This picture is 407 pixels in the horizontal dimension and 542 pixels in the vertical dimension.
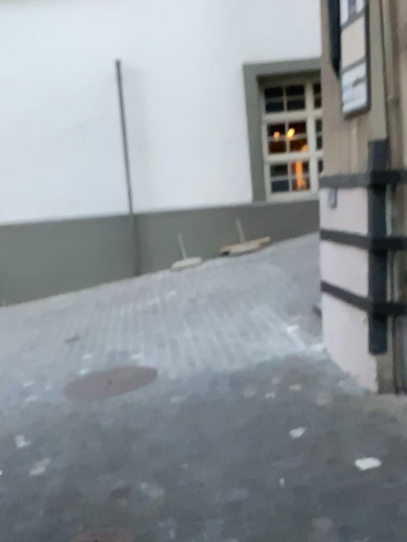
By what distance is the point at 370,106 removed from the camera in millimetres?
4081

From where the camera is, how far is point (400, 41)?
3758mm

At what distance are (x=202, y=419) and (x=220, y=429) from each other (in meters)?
0.21

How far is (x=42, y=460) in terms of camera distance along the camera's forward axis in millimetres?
3773

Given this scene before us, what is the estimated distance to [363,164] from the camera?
13.8 ft

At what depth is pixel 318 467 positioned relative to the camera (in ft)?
10.5

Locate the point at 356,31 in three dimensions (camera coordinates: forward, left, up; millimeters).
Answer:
(3952, -814, 1279)

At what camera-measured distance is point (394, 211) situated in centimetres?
412

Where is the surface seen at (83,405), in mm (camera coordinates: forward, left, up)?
(4565, 753, -849)

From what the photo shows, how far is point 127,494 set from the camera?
324 centimetres

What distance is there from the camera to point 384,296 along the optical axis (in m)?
4.23

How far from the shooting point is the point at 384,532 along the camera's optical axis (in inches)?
103

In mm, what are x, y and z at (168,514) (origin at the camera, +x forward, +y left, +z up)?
(2994, 143, -1007)
